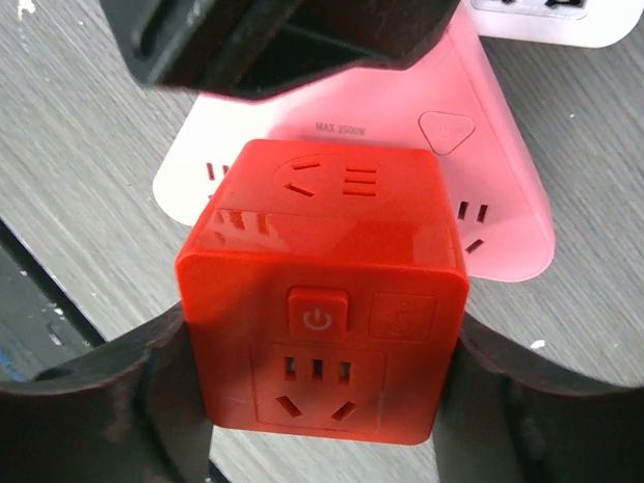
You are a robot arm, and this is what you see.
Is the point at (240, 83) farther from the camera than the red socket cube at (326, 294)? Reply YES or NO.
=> NO
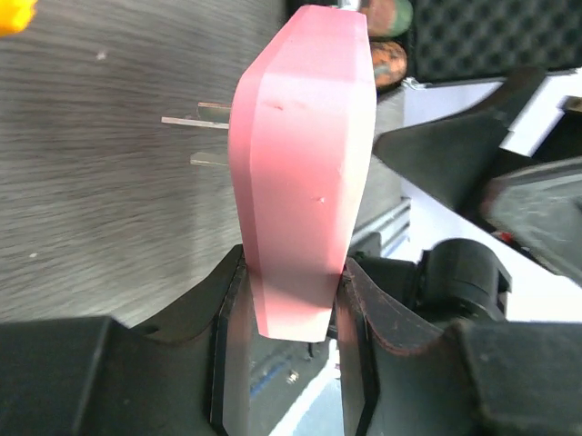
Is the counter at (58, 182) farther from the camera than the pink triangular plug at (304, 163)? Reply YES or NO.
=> YES
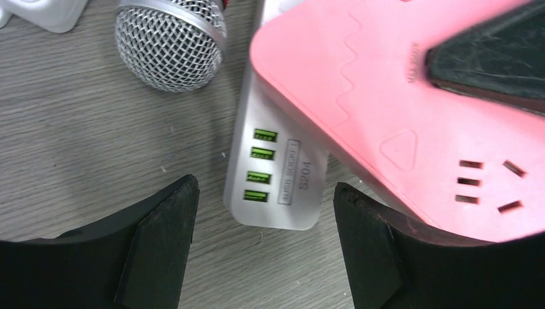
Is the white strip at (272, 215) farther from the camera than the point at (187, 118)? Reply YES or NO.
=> NO
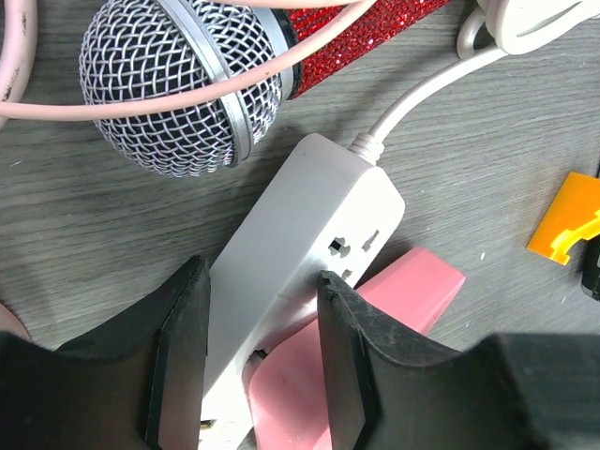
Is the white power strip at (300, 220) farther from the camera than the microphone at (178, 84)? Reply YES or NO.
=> YES
